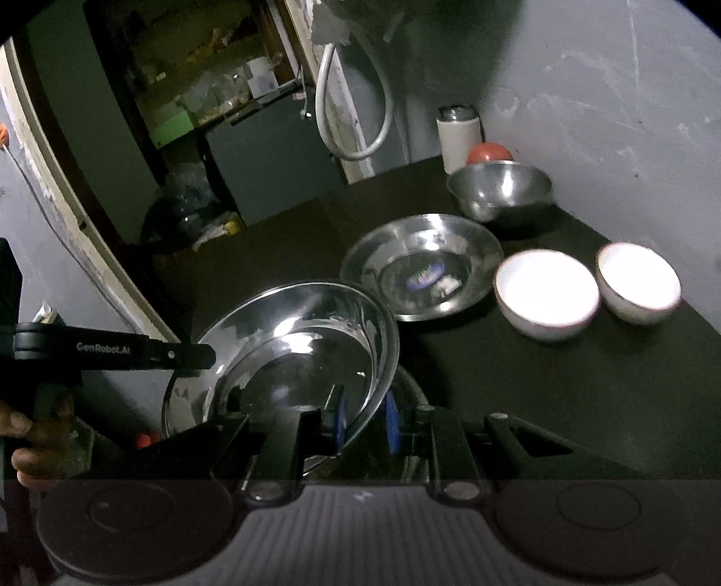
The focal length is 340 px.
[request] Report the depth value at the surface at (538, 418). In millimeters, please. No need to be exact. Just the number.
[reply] 203
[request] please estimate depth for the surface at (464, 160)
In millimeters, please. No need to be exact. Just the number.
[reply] 462
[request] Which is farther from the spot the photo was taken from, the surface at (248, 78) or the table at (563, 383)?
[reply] surface at (248, 78)
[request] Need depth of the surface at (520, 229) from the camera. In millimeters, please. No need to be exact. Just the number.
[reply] 356
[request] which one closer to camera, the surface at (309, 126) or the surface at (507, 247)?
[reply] surface at (507, 247)
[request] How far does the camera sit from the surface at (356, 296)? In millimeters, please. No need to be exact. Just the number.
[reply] 202
